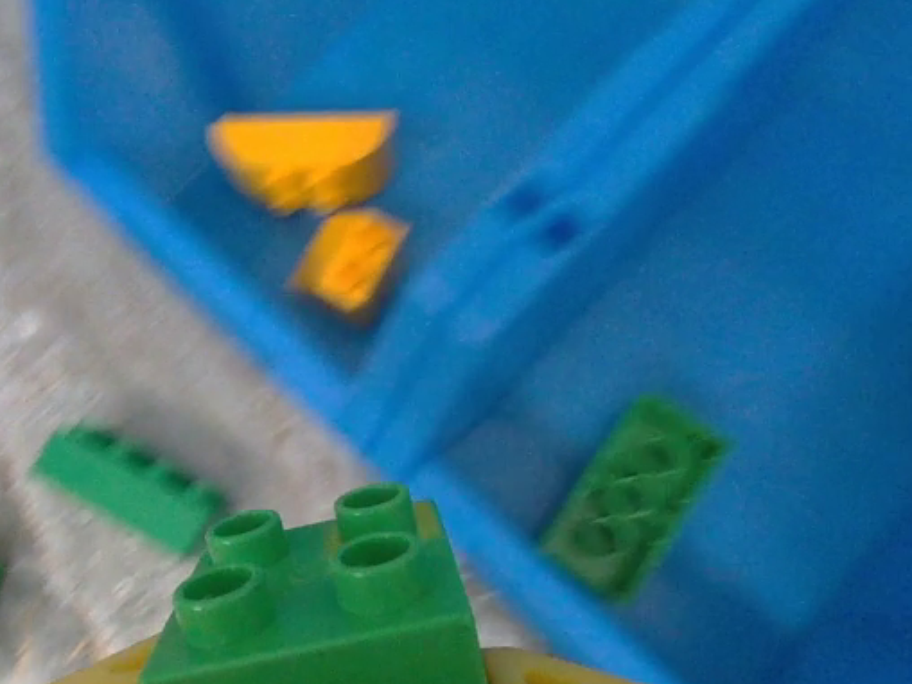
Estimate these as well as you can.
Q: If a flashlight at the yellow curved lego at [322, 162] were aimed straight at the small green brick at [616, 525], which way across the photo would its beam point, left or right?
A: right
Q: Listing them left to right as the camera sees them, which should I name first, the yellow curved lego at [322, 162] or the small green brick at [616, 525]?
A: the yellow curved lego
